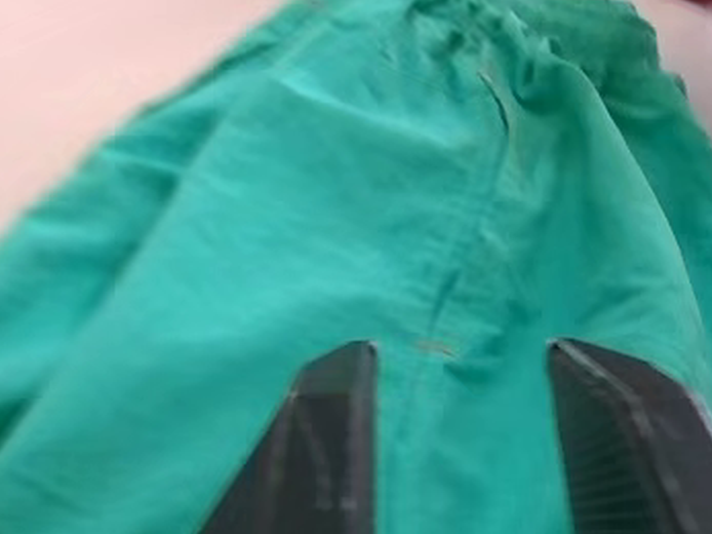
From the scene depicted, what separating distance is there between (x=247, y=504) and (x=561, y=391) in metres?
0.042

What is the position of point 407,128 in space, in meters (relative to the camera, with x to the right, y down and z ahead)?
(0.018, -0.048, 0.280)

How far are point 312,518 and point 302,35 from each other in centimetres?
26.6

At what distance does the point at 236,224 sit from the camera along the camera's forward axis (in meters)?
0.238

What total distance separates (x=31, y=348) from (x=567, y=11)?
9.90 inches

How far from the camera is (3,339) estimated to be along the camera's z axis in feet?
0.685

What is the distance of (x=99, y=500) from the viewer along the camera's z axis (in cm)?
17.5

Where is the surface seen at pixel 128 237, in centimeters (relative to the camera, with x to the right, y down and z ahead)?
(-6.8, -0.9, 24.3)

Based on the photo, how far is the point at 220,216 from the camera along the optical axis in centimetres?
23.8

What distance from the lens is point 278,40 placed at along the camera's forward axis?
312mm

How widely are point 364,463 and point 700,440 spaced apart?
0.096 ft

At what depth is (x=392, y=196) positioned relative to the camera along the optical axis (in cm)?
26.2

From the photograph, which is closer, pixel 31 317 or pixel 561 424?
pixel 561 424

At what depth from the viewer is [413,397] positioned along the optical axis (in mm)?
216

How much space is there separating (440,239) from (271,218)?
52 mm

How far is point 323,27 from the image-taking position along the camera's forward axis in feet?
1.009

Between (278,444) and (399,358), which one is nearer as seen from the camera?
(278,444)

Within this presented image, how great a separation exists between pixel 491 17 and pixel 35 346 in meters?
0.219

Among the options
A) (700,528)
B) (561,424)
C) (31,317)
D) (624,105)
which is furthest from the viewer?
(624,105)

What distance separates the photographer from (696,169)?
0.985 feet

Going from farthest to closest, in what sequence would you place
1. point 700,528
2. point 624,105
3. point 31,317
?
point 624,105 > point 31,317 > point 700,528

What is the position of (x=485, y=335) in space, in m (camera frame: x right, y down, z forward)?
(0.038, 0.020, 0.235)

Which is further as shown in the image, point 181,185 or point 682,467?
point 181,185
